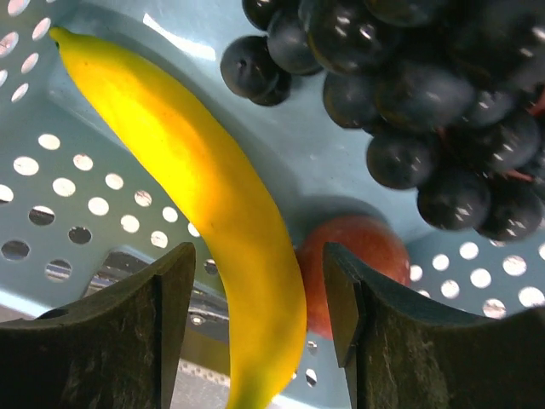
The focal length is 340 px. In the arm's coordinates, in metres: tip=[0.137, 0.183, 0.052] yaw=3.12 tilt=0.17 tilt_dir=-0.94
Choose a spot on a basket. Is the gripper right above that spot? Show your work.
Basket: at (83, 212)
Where the gripper would land: (258, 247)
Gap right in the image ≈ -0.071 m
Gap up in the image ≈ 0.019 m
Image right, in the arm's axes = (cos(yaw), sin(yaw)) = (cos(3.12), sin(3.12)) = (-1.000, 0.022)
Image up, in the arm's axes = (-sin(yaw), cos(yaw)) = (-0.022, -1.000)
Move = gap right × image right + gap up × image up = -0.071 × (-1.000, 0.022) + 0.019 × (-0.022, -1.000) = (0.071, -0.021) m
Target = tip + move = (0.137, 0.183) + (0.071, -0.021) = (0.208, 0.162) m
Distance to move = √(0.071² + (-0.021)²) = 0.074 m
Lined up (within 0.02 m)? 0.074 ≥ 0.02, so no
